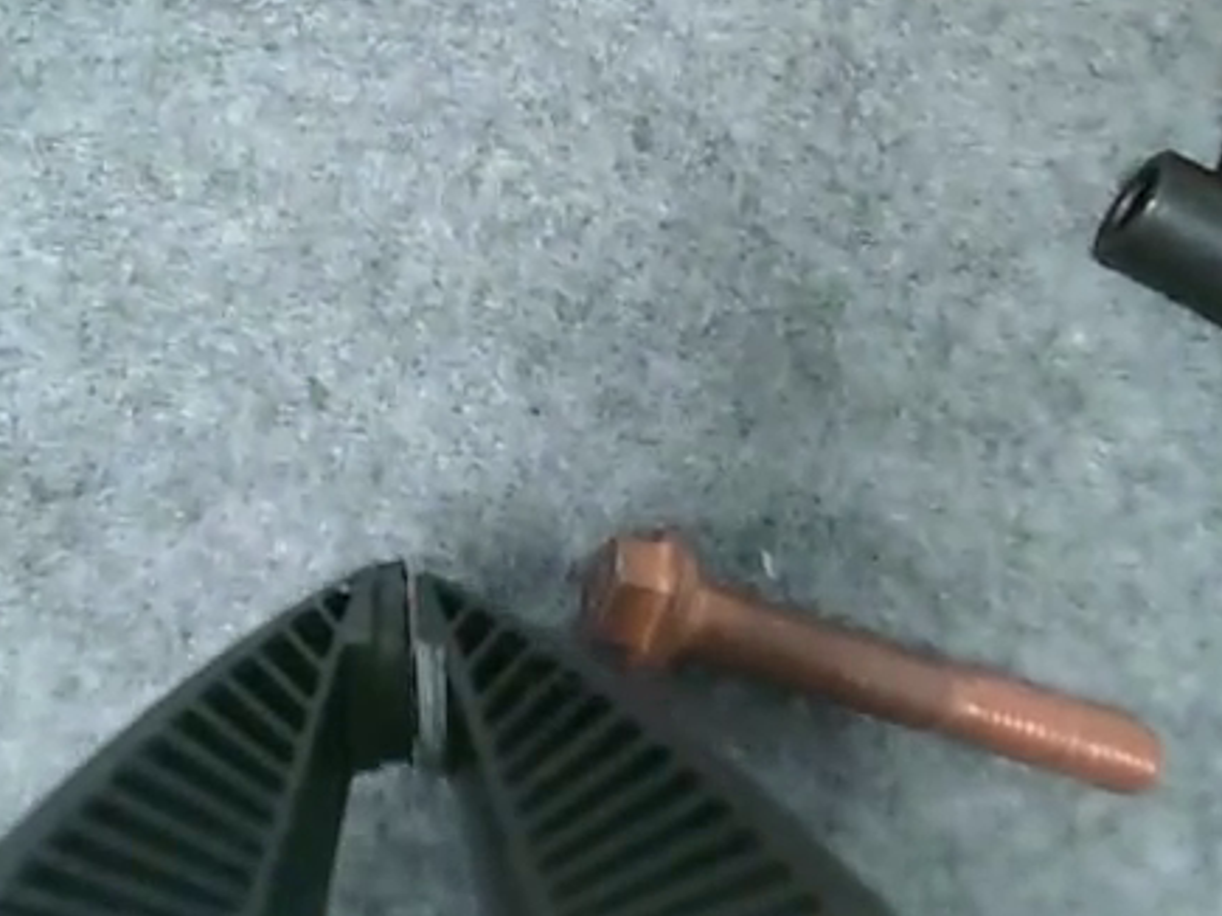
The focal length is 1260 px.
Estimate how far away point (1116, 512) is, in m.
0.180
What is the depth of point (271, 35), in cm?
19.3
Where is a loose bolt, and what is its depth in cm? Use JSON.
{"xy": [858, 670], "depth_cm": 15.7}
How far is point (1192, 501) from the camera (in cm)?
18.2
